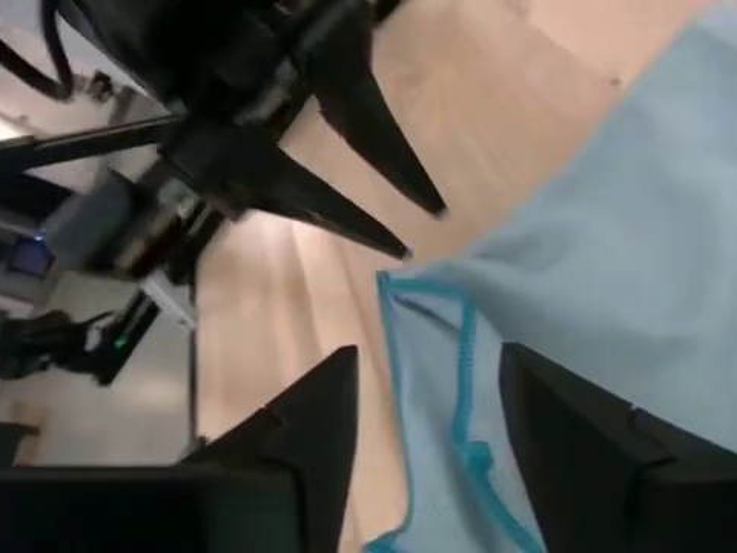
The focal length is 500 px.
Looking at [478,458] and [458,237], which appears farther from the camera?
[458,237]

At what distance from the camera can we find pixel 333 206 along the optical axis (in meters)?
0.184

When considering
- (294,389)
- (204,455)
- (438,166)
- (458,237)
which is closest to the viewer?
(204,455)

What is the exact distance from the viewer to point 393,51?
1.356 ft

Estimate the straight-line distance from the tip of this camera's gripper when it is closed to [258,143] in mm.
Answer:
109

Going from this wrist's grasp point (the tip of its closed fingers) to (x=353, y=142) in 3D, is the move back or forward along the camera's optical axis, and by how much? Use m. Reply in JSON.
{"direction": "forward", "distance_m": 0.081}

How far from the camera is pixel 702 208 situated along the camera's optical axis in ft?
0.600

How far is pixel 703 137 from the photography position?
0.628 feet

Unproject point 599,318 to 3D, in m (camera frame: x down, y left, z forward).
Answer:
(0.017, -0.095, 0.200)

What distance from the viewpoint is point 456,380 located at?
247mm

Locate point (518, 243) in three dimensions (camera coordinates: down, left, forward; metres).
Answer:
(-0.016, -0.075, 0.245)

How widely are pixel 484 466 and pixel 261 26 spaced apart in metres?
0.199

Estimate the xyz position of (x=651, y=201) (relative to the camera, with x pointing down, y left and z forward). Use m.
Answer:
(-0.030, -0.116, 0.199)

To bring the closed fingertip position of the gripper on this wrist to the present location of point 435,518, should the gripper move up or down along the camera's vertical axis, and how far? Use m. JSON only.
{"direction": "down", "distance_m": 0.094}

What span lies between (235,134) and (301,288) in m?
0.230

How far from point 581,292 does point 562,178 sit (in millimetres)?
60

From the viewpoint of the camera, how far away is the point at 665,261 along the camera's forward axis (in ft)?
0.613

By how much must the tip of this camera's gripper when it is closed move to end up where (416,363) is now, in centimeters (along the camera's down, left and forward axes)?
(2.8, -1.4, 16.3)

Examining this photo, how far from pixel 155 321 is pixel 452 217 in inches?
20.83

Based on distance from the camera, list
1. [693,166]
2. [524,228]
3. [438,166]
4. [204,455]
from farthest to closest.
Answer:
[438,166] > [524,228] > [693,166] > [204,455]

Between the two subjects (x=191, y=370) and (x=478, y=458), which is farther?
(x=191, y=370)

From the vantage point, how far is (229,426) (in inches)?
16.45

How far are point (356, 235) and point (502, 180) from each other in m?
0.117

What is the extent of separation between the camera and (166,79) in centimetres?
17.6

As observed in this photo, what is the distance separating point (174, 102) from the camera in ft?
0.586

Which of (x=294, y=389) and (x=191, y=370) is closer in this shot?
(x=294, y=389)
